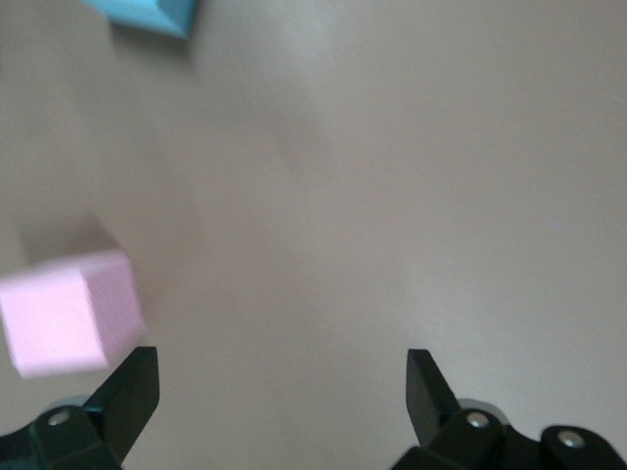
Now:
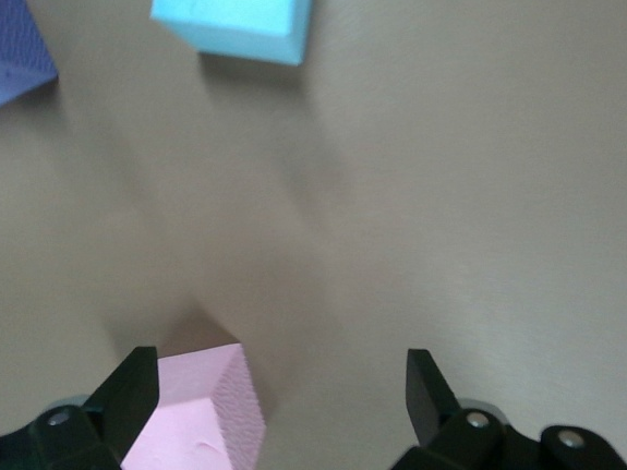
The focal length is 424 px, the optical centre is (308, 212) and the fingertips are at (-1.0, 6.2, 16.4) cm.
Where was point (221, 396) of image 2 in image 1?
[96, 282]
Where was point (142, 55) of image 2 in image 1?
[66, 18]
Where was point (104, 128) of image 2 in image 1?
[32, 75]
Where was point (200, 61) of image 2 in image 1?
[110, 27]
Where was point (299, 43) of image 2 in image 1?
[180, 16]
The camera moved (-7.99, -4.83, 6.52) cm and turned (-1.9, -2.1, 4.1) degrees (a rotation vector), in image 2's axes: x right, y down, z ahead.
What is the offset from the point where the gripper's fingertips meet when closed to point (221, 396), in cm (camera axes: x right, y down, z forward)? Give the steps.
In image 1: (96, 282)
Lens distortion: small
With the camera's turn undone = (96, 282) rotated by (1.9, 2.1, -4.1) degrees = (121, 281)
Shift in y = 281 − 396 = -115 px
Pixels from centre = 281 − 212 = 69 px
Depth = (focal length × move down − pixels from centre × move ahead) / shift = (424 × (-4.83) − 69 × 6.52) / (-115) = (-2047.92 − 449.88) / (-115) = -2497.8 / (-115) = 21.7 cm
Right of the camera = (x − centre x) × depth / focal length = (221 − 308) × 21.7 / 424 = -4.5 cm
Down from the camera = (y − centre y) × depth / focal length = (396 − 212) × 21.7 / 424 = 9.4 cm
Offset = (right, down, depth) − fingertips = (-4.5, 9.4, 21.7) − (-1.0, 6.2, 16.4) = (-3.5, 3.2, 5.3) cm
Would closing now pinch that exact spot? no
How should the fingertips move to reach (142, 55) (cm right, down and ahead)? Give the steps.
In image 1: (66, 18)
Lens distortion: small
With the camera's turn undone = (66, 18) rotated by (1.9, 2.1, -4.1) degrees = (69, 22)
Shift in x = 69 − 142 = -73 px
Pixels from centre = 69 − 308 = -239 px
Depth = (focal length × move right − pixels from centre × move ahead) / shift = (424 × (-7.99) − (-239) × 6.52) / (-73) = (-3387.76 − (-1558.28)) / (-73) = -1829.48 / (-73) = 25.1 cm
Right of the camera = (x − centre x) × depth / focal length = (142 − 308) × 25.1 / 424 = -9.8 cm
Down from the camera = (y − centre y) × depth / focal length = (55 − 212) × 25.1 / 424 = -9.3 cm
Offset = (right, down, depth) − fingertips = (-9.8, -9.3, 25.1) − (-1.0, 6.2, 16.4) = (-8.8, -15.5, 8.7) cm
Would closing now pinch that exact spot? no
